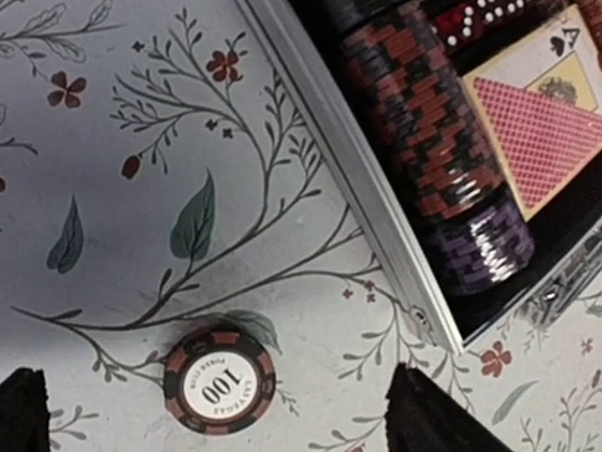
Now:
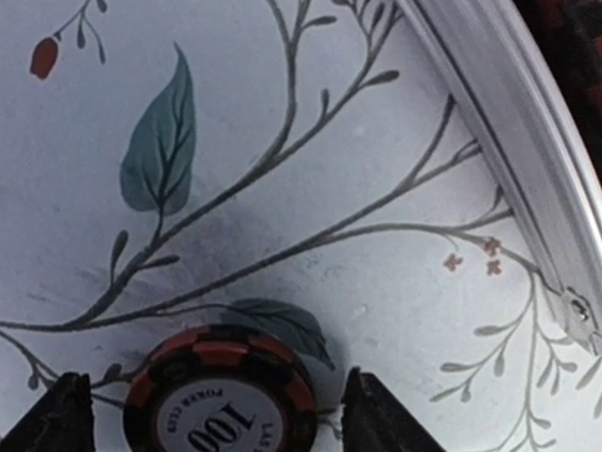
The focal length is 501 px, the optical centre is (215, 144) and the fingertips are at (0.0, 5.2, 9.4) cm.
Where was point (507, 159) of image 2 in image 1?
[377, 238]
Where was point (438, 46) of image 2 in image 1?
[341, 177]
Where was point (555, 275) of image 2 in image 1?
[406, 300]
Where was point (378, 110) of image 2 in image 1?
[309, 210]
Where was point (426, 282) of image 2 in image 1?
[333, 304]
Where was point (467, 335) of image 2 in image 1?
[357, 337]
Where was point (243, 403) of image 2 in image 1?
[235, 368]
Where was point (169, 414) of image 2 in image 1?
[192, 376]
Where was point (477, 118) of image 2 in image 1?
[361, 215]
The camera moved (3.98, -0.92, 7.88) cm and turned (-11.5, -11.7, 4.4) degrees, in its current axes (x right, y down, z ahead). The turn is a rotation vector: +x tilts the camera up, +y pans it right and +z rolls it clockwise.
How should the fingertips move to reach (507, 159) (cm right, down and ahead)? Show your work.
In image 1: (377, 238)
Lens distortion: too large to triangulate
Depth: about 8.2 cm
Right of the camera: about 5.4 cm
Down from the camera: about 0.3 cm
Offset = (right, down, depth) - fingertips = (5.4, 0.3, 8.2) - (0.0, 5.2, 9.4) = (5.4, -4.9, -1.2) cm
Between the fingers? no
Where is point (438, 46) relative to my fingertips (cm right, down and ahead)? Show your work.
In image 1: (341, 177)
Lens distortion: too large to triangulate
Depth: about 8.4 cm
Right of the camera: about 4.1 cm
Down from the camera: about -1.8 cm
Offset = (right, down, depth) - fingertips = (4.1, -1.8, 8.4) - (0.0, 5.2, 9.4) = (4.1, -7.0, -1.0) cm
Between the fingers? no
